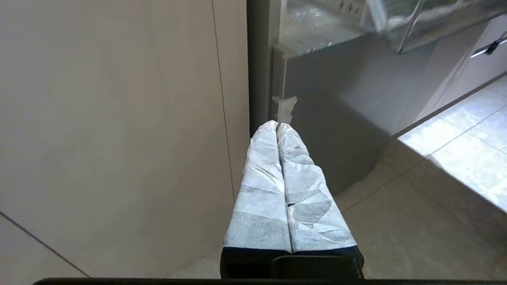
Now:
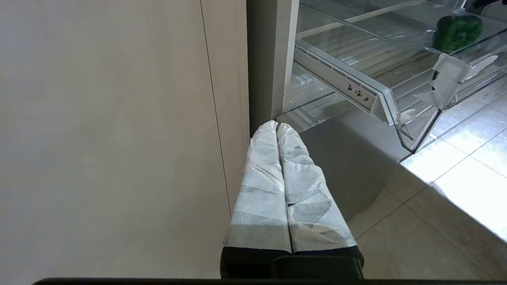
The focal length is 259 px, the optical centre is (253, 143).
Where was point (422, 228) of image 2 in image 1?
[419, 196]
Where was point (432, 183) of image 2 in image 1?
[429, 155]
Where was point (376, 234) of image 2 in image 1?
[374, 201]
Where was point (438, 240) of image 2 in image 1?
[434, 207]
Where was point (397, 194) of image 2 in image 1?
[394, 165]
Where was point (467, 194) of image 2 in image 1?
[464, 165]
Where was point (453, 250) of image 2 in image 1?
[449, 215]
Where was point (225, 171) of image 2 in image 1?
[227, 106]
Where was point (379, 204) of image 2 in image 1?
[376, 175]
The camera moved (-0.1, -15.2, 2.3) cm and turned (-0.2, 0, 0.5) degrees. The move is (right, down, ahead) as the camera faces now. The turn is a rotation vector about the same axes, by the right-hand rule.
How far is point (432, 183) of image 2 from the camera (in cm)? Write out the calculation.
In image 1: (429, 155)
Lens distortion: small
With the camera's turn undone = (429, 155) rotated by (0.2, 0, -0.5) degrees = (429, 153)
Parallax in y = 153 - 183 = -30 px
Pixels from centre = 153 - 143 = 10 px
Depth = (focal length * move down - pixels from centre * move ahead) / parallax = (259 * (-15.2) - 10 * 2.3) / (-30) = (-3936.8 - 23) / (-30) = -3959.8 / (-30) = 132.0 cm
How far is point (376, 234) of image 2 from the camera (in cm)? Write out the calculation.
In image 1: (374, 201)
Lens distortion: small
With the camera's turn undone = (374, 201) rotated by (0.2, 0, -0.5) degrees = (374, 199)
Parallax in y = 199 - 234 = -35 px
Pixels from centre = 199 - 143 = 56 px
Depth = (focal length * move down - pixels from centre * move ahead) / parallax = (259 * (-15.2) - 56 * 2.3) / (-35) = (-3936.8 - 128.8) / (-35) = -4065.6 / (-35) = 116.2 cm
